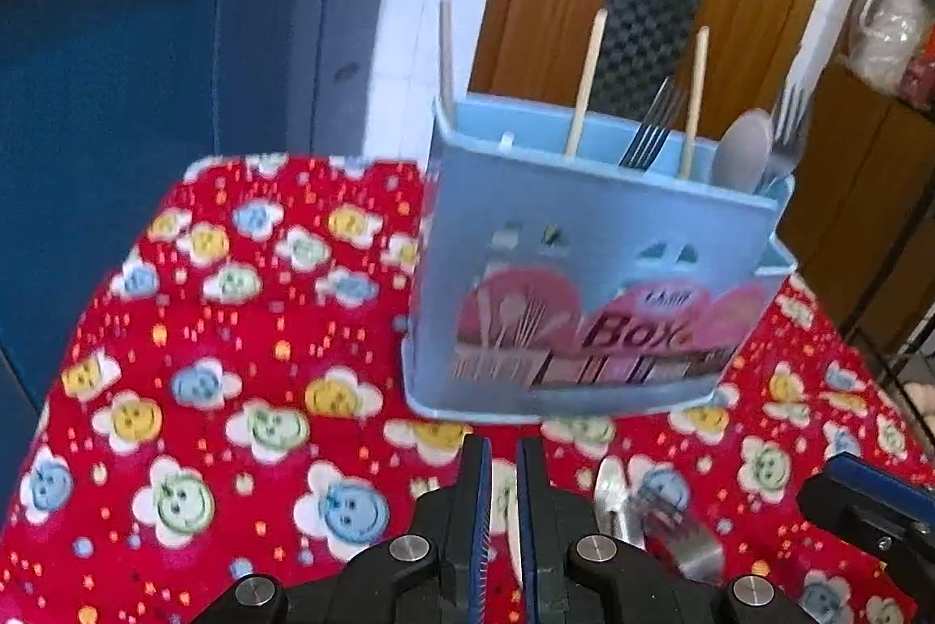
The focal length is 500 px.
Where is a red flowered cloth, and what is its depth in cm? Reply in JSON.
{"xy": [226, 424], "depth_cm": 19.8}
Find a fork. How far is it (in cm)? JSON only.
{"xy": [790, 120], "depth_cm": 22.5}
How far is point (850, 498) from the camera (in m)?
0.13
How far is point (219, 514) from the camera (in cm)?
16.7
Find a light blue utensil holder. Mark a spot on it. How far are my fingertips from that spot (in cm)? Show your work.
Where the fingertips would meet: pixel (507, 450), depth: about 13.1 cm
Light blue utensil holder: pixel (533, 237), depth: about 18.3 cm
Ahead = object depth - fingertip depth = 18.3 - 13.1 = 5.2 cm
Right of the fingertips: about 1.0 cm
Down from the fingertips: about -6.5 cm
Straight-line distance = sqrt(ahead^2 + right^2 + down^2) = sqrt(5.2^2 + 1.0^2 + (-6.5)^2) = 8.4 cm
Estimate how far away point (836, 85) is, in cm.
96.9
